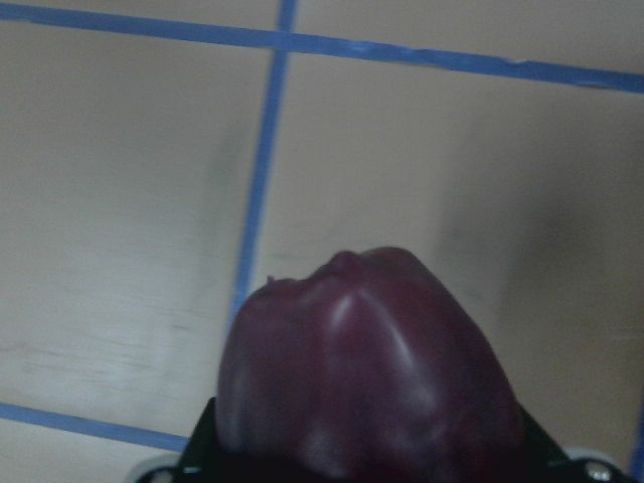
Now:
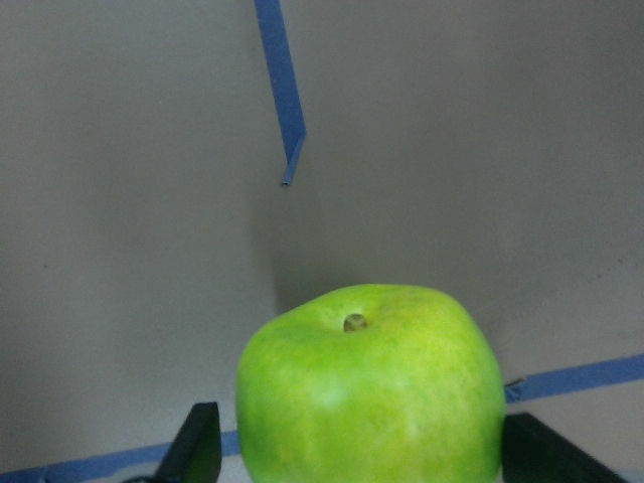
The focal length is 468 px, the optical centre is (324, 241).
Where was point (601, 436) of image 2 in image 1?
[15, 455]
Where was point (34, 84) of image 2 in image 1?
out of view
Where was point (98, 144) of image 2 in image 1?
out of view
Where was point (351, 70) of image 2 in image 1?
out of view
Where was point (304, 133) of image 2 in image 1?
out of view
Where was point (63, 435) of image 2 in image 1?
out of view
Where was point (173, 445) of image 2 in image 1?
on the gripper
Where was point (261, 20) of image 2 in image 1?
out of view
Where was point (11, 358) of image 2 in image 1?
out of view
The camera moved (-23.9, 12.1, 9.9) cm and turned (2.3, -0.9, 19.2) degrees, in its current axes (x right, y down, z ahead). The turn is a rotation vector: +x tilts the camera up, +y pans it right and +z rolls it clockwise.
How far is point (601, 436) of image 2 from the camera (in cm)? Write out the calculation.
In image 1: (15, 455)
Lens distortion: small
With the camera's turn undone = (15, 455) rotated by (-2.3, 0.9, -19.2) degrees = (110, 566)
Shift in x = 110 - 601 = -491 px
Pixels from centre = 110 - 324 = -214 px
Depth = (focal length * move right - pixels from centre * move ahead) / shift = (468 * (-23.9) - (-214) * 9.9) / (-491) = (-11185.2 - (-2118.6)) / (-491) = -9066.6 / (-491) = 18.5 cm
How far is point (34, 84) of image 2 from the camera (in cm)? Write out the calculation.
In image 1: out of view, so can't triangulate
Depth: about 19.6 cm
